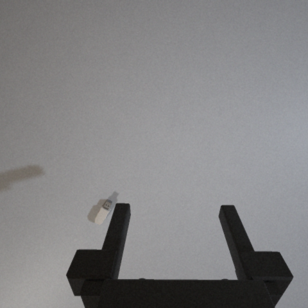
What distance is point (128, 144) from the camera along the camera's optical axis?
27.8 centimetres

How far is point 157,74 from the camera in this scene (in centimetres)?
26.0

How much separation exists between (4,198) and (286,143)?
42.9cm

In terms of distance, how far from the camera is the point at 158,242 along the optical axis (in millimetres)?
300

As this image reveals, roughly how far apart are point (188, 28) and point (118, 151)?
0.631 feet

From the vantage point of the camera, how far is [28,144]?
288 mm

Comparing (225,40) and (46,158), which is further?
(46,158)

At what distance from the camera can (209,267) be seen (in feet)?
0.99

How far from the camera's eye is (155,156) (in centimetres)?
27.8

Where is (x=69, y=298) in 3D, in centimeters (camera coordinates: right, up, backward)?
(-14.1, -24.1, -32.7)

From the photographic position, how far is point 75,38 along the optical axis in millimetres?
260

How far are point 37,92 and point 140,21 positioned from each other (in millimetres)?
170

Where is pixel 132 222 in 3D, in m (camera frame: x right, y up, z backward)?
(-0.034, -0.106, -0.297)

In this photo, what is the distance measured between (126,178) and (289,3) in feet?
1.05

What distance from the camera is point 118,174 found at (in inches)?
11.28
